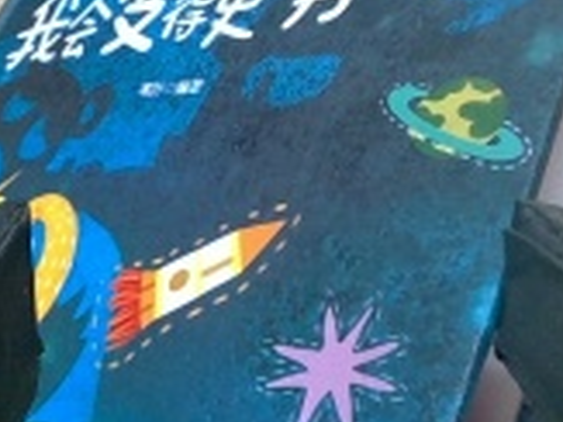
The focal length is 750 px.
**Question:** How far does the camera sit from the point at (516, 119), in cm?
**Answer:** 12.3

**Question:** How distant is the point at (74, 171) from the point at (291, 344), in cm?
**Answer:** 10.1

**Question:** The point at (74, 171) or the point at (184, 409), farther from camera?
**Answer:** point at (74, 171)

**Question:** need distance the point at (184, 409) to the point at (516, 119)
Answer in cm.
**Answer:** 7.2

**Question:** Of the point at (506, 181) and the point at (226, 122), which is a longer way from the camera?
**Answer:** point at (226, 122)

**Question:** How far is the point at (506, 181) located from the point at (309, 292), in cm?
**Answer:** 3.6

